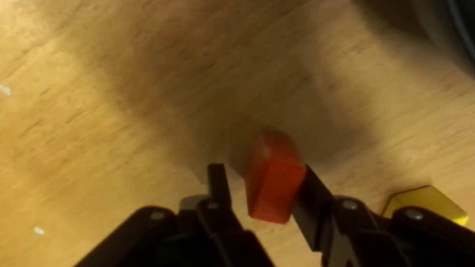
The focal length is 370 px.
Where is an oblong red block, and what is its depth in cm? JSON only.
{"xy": [275, 192], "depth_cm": 15.1}
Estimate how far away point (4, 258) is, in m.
0.196
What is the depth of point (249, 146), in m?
0.174
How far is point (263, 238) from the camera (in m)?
0.198
